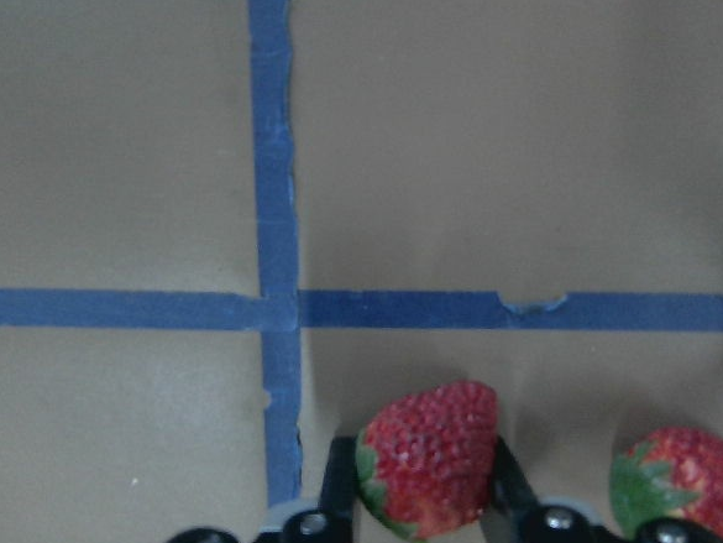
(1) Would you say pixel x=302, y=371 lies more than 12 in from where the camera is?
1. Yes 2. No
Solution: 2. No
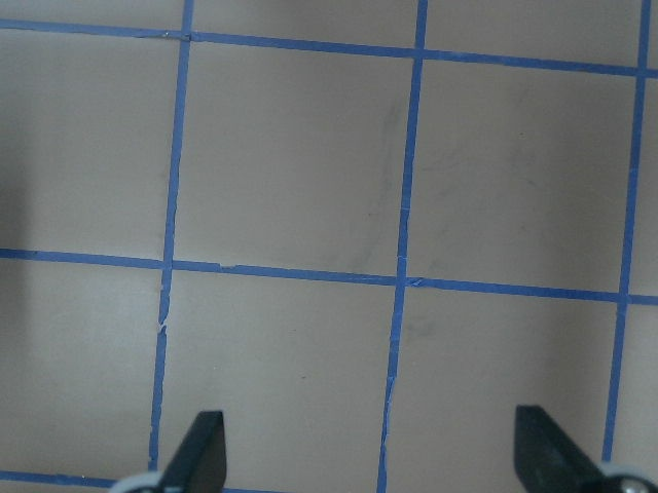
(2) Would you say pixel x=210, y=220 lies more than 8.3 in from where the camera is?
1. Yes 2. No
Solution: 1. Yes
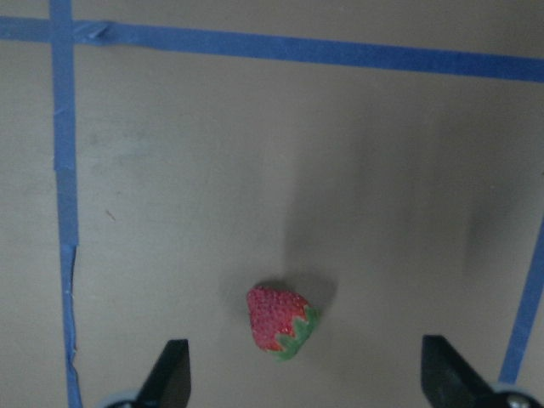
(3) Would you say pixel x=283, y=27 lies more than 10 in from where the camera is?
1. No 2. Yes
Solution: 1. No
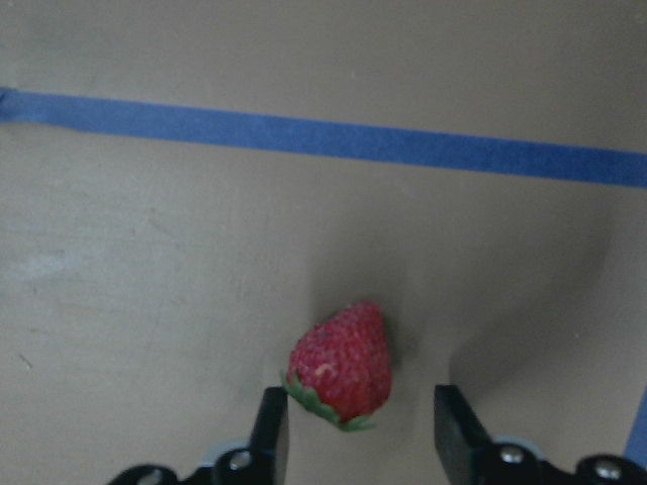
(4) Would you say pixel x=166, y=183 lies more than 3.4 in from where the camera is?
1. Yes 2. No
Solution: 1. Yes
